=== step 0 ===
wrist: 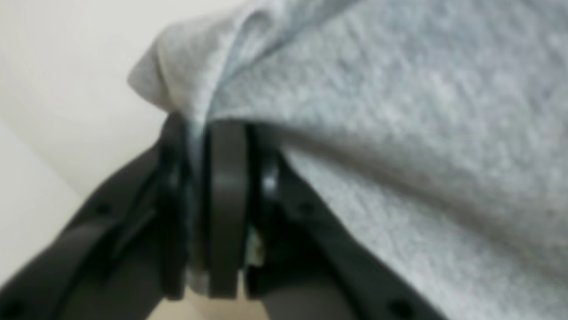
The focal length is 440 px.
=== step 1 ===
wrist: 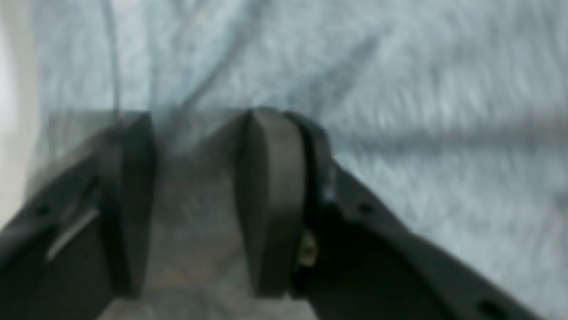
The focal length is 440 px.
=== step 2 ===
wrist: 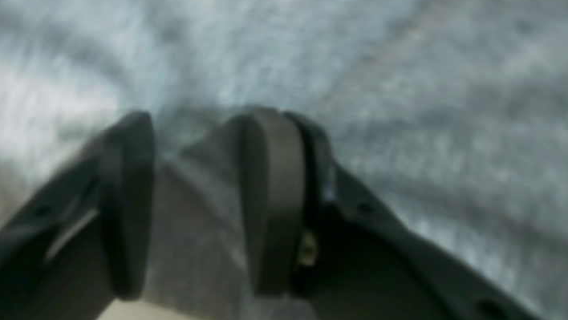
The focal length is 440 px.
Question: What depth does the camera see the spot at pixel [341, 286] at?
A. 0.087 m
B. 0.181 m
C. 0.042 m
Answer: A

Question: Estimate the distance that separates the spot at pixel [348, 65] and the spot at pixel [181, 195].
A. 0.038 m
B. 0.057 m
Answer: B

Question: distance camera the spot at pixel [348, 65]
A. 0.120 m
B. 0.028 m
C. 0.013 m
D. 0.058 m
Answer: A

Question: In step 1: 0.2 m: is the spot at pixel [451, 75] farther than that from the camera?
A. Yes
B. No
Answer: B

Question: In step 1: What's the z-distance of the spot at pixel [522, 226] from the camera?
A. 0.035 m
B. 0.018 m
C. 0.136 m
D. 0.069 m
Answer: C

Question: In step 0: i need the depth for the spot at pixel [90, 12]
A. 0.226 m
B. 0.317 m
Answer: B

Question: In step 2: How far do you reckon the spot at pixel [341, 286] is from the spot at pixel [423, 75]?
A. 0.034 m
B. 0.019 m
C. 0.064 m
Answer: C

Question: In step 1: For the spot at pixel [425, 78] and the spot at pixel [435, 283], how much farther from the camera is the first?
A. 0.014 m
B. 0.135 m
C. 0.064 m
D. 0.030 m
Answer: C

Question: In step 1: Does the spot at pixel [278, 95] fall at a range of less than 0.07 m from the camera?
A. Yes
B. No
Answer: B

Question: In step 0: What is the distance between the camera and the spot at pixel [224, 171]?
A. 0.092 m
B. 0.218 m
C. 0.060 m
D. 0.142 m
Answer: A

